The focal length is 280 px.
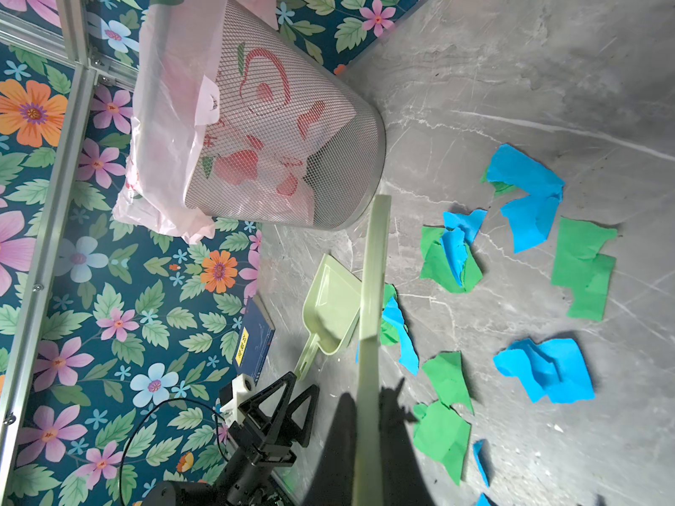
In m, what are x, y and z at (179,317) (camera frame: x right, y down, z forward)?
(-0.379, 0.145, 0.729)

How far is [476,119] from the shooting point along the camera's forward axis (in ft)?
0.979

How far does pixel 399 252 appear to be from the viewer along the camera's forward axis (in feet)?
1.206

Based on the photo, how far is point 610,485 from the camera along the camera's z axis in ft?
0.611

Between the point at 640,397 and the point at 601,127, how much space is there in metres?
0.189

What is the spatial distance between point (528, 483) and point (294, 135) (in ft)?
1.354

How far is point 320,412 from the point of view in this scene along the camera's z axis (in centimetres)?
46.5

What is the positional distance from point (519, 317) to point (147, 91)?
35.6cm

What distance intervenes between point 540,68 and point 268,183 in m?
0.317

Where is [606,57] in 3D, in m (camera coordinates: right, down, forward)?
(0.219, -0.149, 0.209)

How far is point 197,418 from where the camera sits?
74.5cm

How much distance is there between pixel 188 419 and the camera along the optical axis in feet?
2.405

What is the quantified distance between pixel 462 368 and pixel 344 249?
9.56 inches

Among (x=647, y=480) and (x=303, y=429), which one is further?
(x=303, y=429)

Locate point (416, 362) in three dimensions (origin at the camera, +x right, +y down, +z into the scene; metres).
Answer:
(0.093, 0.118, 0.326)

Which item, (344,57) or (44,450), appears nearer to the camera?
(344,57)

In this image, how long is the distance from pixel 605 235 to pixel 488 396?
162 millimetres

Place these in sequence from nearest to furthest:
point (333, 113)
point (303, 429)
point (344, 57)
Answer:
point (333, 113) → point (303, 429) → point (344, 57)

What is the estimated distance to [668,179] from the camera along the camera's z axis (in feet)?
0.576

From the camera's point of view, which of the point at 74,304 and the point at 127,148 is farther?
the point at 127,148

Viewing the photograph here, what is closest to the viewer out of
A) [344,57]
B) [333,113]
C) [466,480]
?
[466,480]

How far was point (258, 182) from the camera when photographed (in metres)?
0.366

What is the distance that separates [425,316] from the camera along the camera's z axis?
323 mm
